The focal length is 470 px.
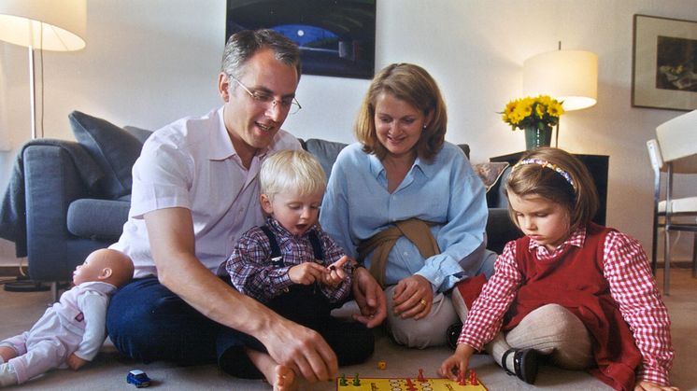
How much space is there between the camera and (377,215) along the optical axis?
1.51 meters

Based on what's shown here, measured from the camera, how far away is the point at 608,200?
133 inches

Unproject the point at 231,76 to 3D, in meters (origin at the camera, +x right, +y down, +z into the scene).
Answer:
(-0.30, -0.30, 1.19)

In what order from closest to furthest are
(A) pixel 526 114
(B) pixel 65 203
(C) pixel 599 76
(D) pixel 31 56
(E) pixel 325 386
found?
(E) pixel 325 386, (B) pixel 65 203, (D) pixel 31 56, (A) pixel 526 114, (C) pixel 599 76

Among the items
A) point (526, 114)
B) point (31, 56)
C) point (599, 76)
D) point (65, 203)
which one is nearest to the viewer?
point (65, 203)

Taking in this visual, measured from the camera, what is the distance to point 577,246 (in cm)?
113

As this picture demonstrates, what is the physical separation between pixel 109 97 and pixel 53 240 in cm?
111

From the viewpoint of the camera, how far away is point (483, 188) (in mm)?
1527

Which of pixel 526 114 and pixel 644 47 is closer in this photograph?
pixel 526 114

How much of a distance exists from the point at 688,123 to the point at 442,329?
1913mm

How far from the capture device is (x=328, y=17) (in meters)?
2.89

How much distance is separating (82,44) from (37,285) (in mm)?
1231

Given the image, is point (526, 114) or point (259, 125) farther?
point (526, 114)

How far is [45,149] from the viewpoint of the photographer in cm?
185

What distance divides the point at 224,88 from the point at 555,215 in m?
0.88

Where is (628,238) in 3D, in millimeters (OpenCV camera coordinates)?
(654, 100, 1100)

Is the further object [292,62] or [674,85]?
[674,85]

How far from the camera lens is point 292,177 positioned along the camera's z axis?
1.15m

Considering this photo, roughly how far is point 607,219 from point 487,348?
8.50 ft

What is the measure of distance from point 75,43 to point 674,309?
311cm

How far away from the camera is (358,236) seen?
61.1 inches

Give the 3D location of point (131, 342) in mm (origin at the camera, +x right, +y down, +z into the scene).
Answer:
(-496, 335, 1074)

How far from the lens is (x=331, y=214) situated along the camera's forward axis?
1537 mm
